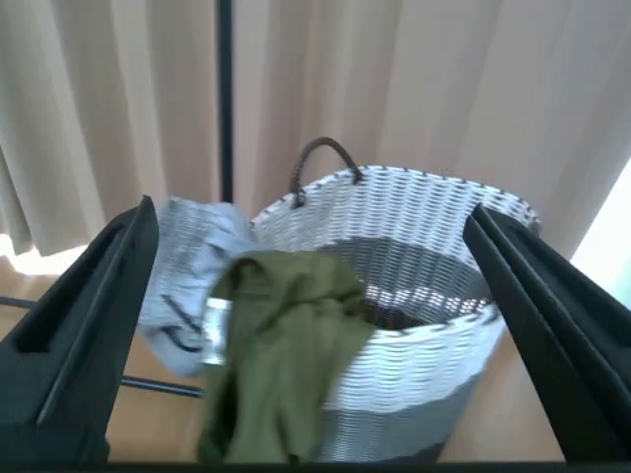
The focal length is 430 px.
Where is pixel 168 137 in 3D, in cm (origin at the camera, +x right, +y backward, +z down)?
(-32.2, -91.4, -21.8)

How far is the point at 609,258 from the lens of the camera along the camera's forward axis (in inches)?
35.73

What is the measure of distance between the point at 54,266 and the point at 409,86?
925 mm

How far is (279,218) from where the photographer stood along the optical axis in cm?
60.3

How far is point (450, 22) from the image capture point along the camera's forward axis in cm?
84.4

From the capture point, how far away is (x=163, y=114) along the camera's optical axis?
2.901ft

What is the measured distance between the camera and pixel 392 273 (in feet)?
2.698

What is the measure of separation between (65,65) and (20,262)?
509mm

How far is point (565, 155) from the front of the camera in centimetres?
88.9

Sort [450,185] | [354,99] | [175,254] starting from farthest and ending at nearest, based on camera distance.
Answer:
[354,99] > [450,185] > [175,254]

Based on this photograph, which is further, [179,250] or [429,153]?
[429,153]

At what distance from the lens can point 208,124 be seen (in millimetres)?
900

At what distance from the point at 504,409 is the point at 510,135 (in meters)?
0.543

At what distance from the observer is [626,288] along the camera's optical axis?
860 mm

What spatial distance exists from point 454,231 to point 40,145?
0.884m

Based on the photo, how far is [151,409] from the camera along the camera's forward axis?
76.0 centimetres

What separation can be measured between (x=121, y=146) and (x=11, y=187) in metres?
0.315

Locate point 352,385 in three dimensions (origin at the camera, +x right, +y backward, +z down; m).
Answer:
(0.037, -0.431, 0.150)

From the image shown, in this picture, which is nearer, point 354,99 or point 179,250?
point 179,250

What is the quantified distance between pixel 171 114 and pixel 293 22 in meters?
0.312

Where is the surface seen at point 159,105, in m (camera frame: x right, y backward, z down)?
(-0.328, -0.872, -0.275)

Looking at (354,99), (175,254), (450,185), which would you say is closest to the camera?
(175,254)

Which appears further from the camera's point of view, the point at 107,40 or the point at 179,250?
the point at 107,40
